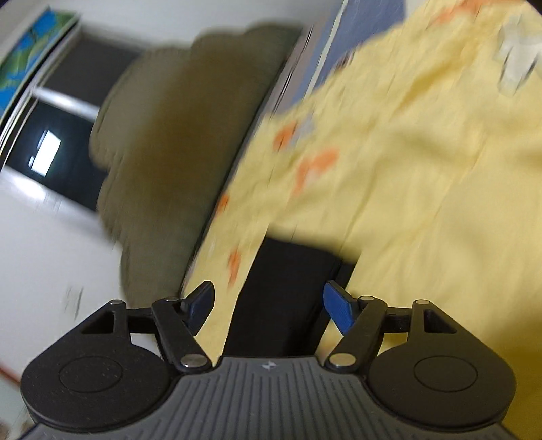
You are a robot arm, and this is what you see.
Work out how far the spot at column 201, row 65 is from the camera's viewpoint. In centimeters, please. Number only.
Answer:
119.0
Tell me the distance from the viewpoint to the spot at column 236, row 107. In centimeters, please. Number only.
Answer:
126.1
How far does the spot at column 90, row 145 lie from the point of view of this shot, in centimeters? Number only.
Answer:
100.6
